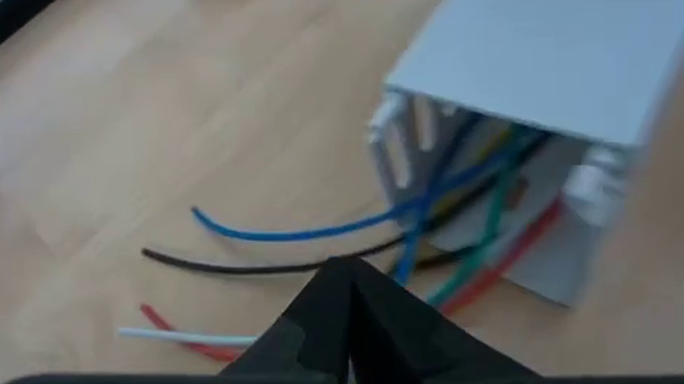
What's the distance to the spot at <483, 281> from the camera position? In this image, the depth of the spot at <483, 281> is roughly 126 millimetres.
What distance is the spot at <523, 184> from the camera at? The camera sees the spot at <523, 184> at a depth of 140 millimetres.
depth of the spot at <12, 192> In this image, the depth of the spot at <12, 192> is roughly 204 millimetres.
In this photo, does the spot at <83, 96> lie less than 170 millimetres from the point the shot was taken from? No
From the spot at <612, 234>, how far is the spot at <12, 192>? The Euclidean distance from the spot at <612, 234> to the spot at <12, 192> measures 235 millimetres.
Tell me if the spot at <409, 260> is nearer to the camera than 200 millimetres. Yes
Tell me the distance from the camera to the spot at <612, 234>. The z-distance from the camera to the spot at <612, 234> is 125 millimetres.
How far does the camera sit from the spot at <178, 10>? Along the camera's viewing axis, the spot at <178, 10> is 256 millimetres out.
